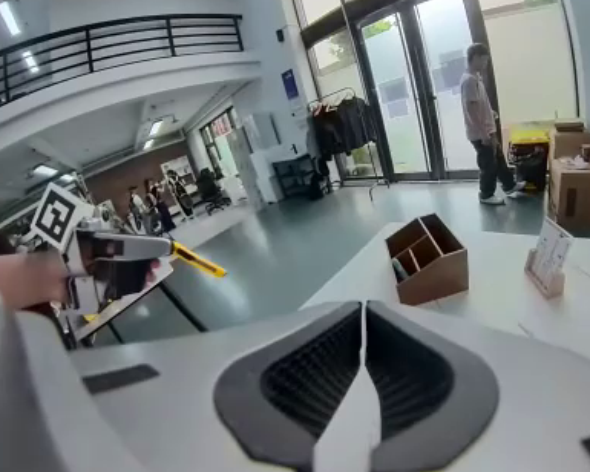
what is distance of the spot at pixel (x=281, y=262) to the camera
Roughly is fine. Don't use digits. -> two hundred fifty-five centimetres
How far is the spot at pixel (x=527, y=45) from where the picture was taken? Roughly is fine. Don't use digits. -> one hundred one centimetres
So how far away from us is the spot at pixel (x=434, y=106) in this picture? Roughly is fine. Don't use digits. -> two hundred sixteen centimetres
Guess how far the spot at pixel (x=550, y=59) is from the lens. Roughly is fine. Don't use digits. -> ninety centimetres
